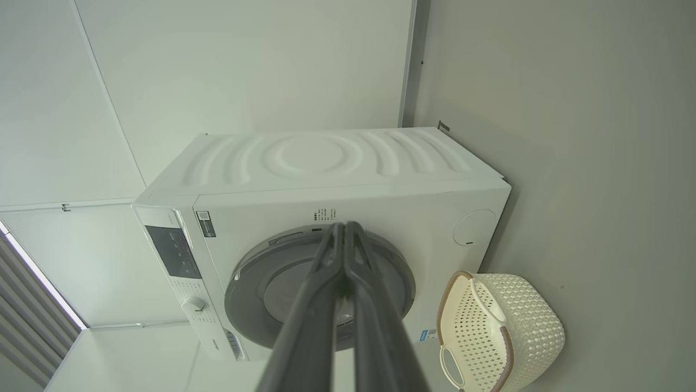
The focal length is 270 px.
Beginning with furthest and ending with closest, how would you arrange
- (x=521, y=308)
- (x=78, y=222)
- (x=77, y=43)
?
(x=78, y=222) → (x=77, y=43) → (x=521, y=308)

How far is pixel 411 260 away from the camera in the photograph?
2.216ft

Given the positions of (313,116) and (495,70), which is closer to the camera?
(495,70)

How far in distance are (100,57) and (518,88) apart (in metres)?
1.327

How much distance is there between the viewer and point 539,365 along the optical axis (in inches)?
19.20

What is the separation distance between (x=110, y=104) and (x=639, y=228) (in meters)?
1.516

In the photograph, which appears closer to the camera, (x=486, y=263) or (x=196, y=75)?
(x=486, y=263)

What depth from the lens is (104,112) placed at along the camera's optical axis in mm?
1008

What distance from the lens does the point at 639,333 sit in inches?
14.63

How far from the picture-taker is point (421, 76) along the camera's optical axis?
44.87 inches

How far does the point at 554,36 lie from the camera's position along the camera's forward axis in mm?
504

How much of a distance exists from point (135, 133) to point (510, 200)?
1.329m

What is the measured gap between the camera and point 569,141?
486 millimetres

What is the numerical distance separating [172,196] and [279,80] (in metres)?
0.670

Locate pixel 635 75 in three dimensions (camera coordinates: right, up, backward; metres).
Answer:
(0.419, 0.169, -0.369)

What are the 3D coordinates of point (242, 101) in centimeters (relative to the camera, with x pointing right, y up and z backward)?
(-40.7, 35.6, -105.0)

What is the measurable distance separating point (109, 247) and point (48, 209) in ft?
0.976

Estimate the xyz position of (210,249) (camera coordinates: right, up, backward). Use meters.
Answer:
(-0.289, -0.119, -0.567)

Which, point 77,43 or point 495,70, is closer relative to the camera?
point 495,70

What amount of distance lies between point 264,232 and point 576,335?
2.066 feet

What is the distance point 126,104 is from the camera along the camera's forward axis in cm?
100.4

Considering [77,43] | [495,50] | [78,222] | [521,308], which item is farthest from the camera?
[78,222]

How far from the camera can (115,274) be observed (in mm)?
1372
